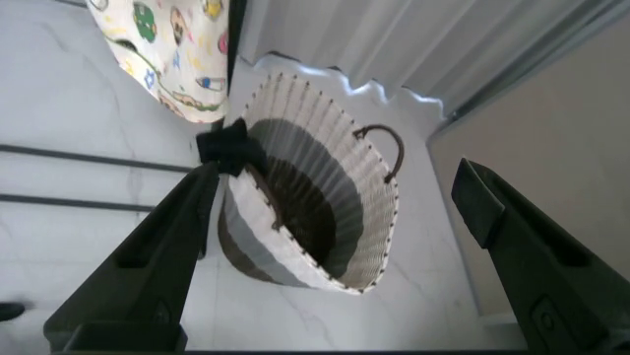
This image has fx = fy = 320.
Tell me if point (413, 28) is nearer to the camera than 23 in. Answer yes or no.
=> no
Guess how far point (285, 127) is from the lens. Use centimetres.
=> It's 89.4 cm away.
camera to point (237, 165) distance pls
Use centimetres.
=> Around 58.0 cm.
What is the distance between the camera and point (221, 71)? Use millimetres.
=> Roughly 398 mm.
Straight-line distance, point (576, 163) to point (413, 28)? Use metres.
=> roughly 0.725 m
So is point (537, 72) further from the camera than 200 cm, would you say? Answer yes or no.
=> no
